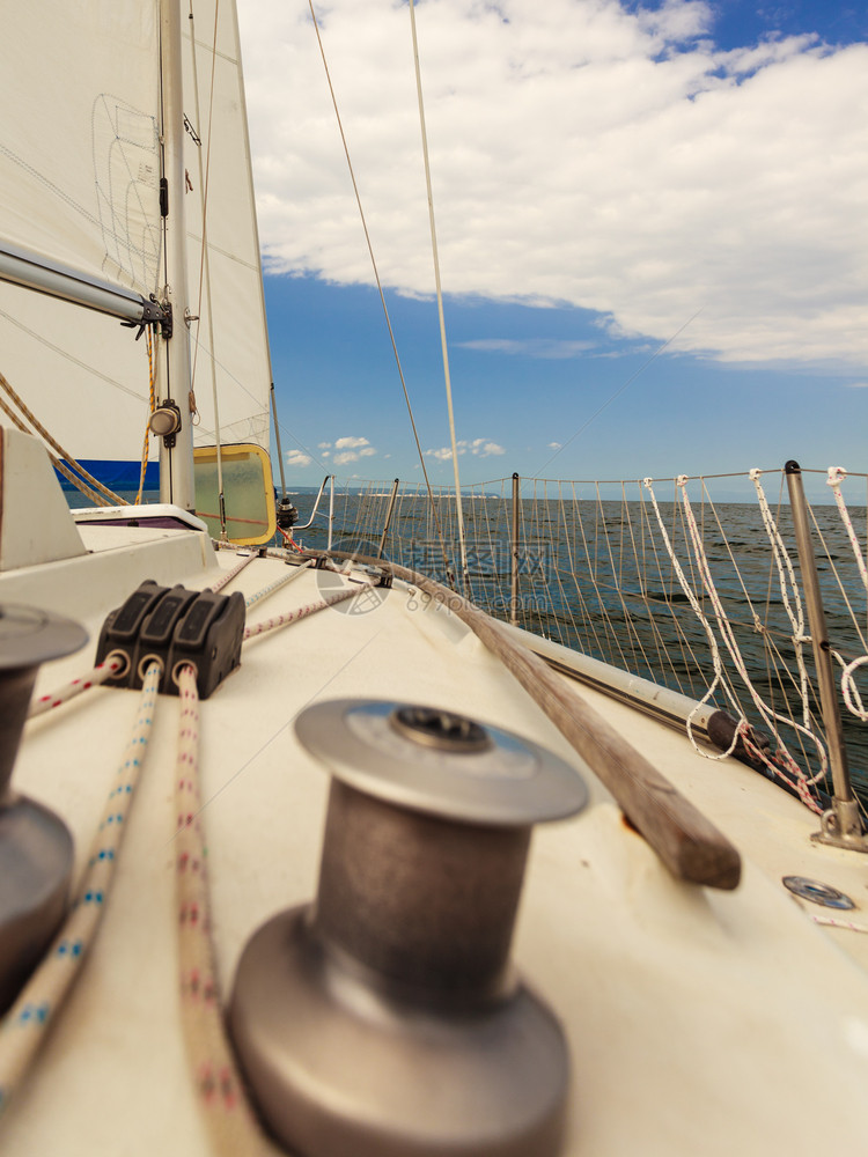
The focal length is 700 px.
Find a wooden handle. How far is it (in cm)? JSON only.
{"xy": [602, 752], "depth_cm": 90.0}
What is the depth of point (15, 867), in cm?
59.1
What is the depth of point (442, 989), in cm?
56.9
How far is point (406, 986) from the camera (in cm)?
56.7
